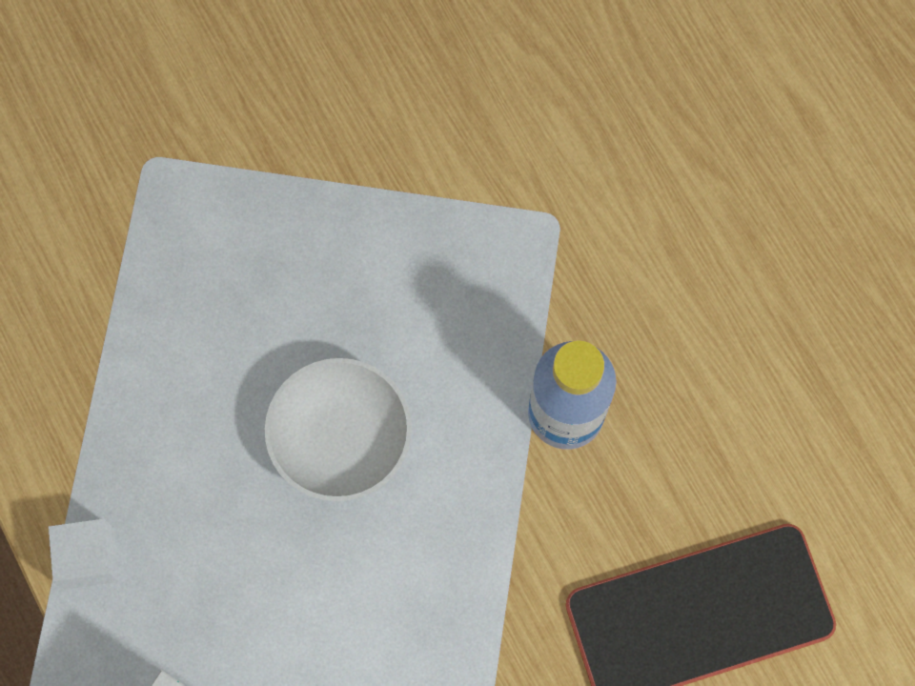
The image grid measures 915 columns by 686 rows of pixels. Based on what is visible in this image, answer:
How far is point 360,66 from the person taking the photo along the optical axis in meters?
1.222

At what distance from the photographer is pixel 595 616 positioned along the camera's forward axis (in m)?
1.107

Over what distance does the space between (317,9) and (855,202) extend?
1.301ft

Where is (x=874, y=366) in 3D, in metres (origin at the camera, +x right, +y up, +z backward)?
(0.276, -0.015, -1.163)

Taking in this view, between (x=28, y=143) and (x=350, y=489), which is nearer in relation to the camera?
(x=350, y=489)

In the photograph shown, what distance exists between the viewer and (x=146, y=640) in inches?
43.64

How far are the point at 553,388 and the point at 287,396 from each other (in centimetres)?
18.4

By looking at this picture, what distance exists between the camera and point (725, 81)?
1220 millimetres

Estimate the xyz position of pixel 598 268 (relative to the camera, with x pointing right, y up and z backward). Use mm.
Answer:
(95, 50, -1181)

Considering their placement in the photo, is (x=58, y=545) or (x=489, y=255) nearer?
(x=58, y=545)

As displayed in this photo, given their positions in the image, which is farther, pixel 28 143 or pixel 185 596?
pixel 28 143

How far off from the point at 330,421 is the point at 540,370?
0.157 meters

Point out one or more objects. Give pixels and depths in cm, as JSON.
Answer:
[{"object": "phone", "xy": [702, 612], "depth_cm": 110.8}]

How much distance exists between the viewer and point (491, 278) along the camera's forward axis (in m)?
1.178

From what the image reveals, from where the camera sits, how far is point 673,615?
1107mm

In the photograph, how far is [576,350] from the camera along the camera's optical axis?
1045mm

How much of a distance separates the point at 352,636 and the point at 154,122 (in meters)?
0.380

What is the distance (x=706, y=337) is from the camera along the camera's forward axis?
1168 millimetres
